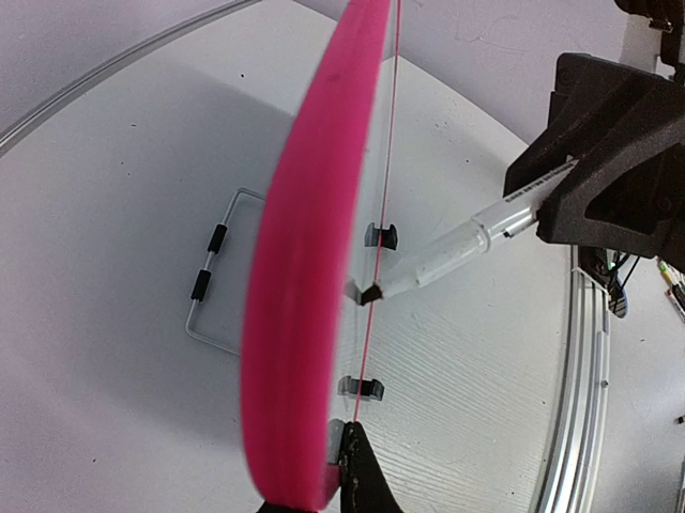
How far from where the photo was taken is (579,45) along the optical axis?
1.562ft

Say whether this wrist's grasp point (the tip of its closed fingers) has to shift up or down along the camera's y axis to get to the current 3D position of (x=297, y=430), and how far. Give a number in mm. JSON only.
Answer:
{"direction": "up", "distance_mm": 23}

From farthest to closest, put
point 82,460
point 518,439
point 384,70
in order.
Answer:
point 384,70, point 518,439, point 82,460

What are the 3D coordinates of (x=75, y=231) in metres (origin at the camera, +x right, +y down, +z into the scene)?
(-0.237, -0.017, 0.278)

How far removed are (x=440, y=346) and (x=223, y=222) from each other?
0.246 m

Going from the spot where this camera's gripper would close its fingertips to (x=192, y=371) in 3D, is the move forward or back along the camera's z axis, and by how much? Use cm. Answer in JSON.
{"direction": "forward", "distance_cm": 16.9}

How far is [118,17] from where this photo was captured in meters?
0.377

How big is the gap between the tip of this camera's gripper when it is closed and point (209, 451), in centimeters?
20.0

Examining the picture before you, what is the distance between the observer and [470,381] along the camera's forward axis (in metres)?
0.341

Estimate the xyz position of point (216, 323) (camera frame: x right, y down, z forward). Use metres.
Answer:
(-0.097, 0.061, 0.288)

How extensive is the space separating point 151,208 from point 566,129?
33.1cm

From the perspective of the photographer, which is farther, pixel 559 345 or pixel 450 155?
pixel 450 155

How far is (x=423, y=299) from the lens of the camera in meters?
0.369

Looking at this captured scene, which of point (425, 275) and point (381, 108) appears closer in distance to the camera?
point (425, 275)

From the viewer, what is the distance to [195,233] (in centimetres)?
32.0

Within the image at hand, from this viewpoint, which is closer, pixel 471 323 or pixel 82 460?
pixel 82 460

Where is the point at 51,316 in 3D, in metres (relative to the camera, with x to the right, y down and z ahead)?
(-0.235, 0.056, 0.238)

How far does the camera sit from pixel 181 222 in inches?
12.59

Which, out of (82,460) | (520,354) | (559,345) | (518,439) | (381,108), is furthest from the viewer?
(381,108)

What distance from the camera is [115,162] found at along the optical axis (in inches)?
12.78

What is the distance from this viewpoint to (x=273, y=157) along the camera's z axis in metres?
0.394

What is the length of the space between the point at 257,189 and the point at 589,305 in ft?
1.620

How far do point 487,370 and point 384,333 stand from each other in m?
0.129

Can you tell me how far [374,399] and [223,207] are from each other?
227mm

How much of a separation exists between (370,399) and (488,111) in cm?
61.0

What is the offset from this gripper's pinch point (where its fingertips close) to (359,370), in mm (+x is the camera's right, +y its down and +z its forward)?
(22, 54, 216)

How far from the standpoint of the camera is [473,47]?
57.7 centimetres
